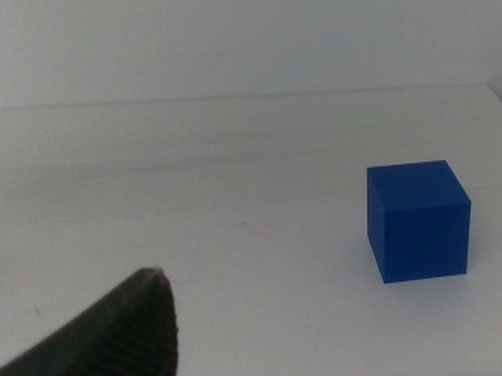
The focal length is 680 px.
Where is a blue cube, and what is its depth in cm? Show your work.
Location: (418, 202)
Opposite edges: (413, 163), (424, 278)
Apparent size = √((424 - 413)² + (278 - 163)²) = 116 px
True size ≈ 7.0 cm
Depth = focal length × true size / apparent size = 680 × 7.0 / 116 = 41.0 cm
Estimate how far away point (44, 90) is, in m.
0.635
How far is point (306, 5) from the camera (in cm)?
62.6
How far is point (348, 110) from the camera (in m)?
0.630
